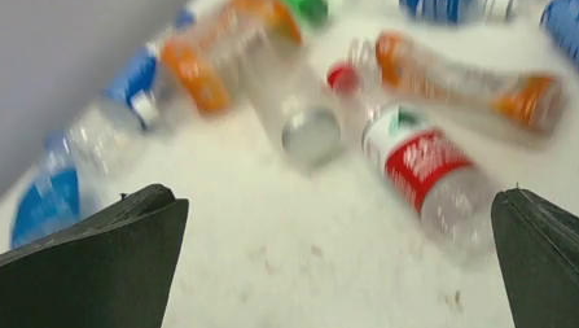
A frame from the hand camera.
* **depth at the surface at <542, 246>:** 0.11 meters
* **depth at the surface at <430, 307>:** 0.44 meters
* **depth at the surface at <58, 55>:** 0.73 meters
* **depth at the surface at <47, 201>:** 0.61 meters
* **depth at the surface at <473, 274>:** 0.44 meters
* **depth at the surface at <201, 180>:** 0.62 meters
